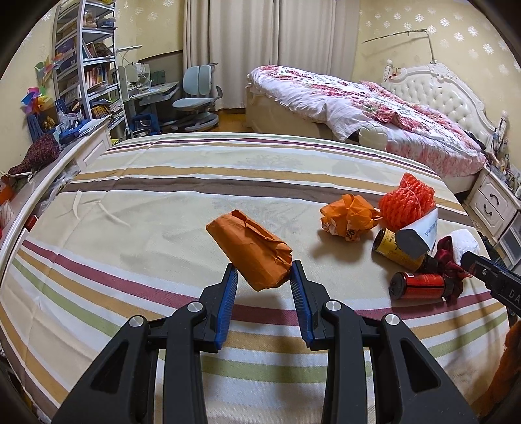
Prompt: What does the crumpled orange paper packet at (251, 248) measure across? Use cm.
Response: My estimate is 2.7 cm.

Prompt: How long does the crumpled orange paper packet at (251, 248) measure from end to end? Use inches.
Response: Best guess, 2.0 in.

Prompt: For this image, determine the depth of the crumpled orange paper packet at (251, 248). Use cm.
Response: That's 10.5 cm.

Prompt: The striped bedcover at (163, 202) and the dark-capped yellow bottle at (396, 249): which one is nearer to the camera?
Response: The dark-capped yellow bottle is nearer the lens.

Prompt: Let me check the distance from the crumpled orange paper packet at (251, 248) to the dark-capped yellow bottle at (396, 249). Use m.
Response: roughly 0.131 m

